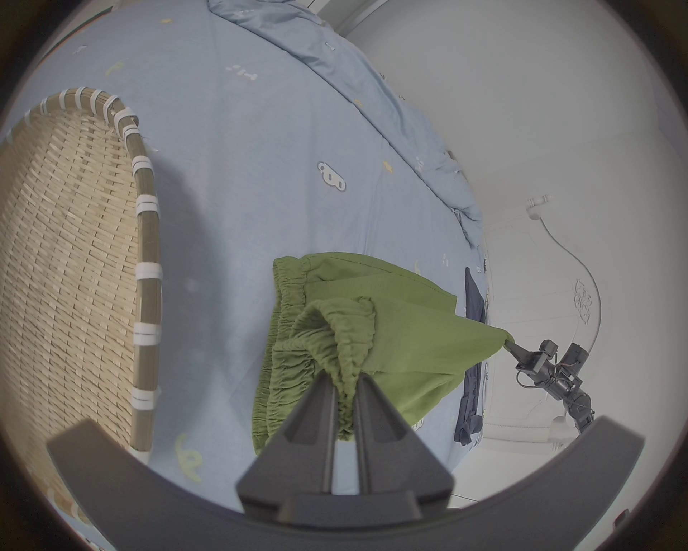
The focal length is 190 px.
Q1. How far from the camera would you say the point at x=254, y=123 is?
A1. 17.1 cm

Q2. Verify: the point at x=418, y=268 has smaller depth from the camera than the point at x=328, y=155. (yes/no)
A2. No

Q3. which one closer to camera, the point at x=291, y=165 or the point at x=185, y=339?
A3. The point at x=185, y=339

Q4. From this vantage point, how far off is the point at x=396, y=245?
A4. 31.7 cm

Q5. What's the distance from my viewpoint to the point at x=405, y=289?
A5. 28.6 cm

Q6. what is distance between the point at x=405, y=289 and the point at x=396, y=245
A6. 8.0 cm

